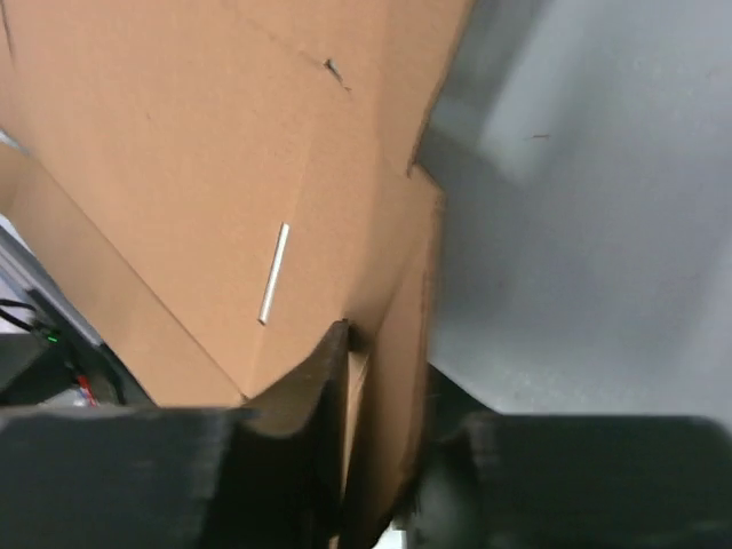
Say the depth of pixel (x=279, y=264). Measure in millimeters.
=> 188
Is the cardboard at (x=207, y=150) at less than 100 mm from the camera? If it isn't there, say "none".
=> no
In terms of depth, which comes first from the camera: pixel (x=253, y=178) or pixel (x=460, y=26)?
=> pixel (x=460, y=26)
